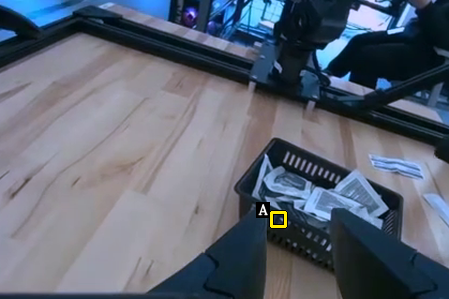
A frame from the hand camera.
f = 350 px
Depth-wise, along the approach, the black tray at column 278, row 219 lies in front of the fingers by 7.4 in.
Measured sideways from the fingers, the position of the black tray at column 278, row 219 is 0.1 in left.
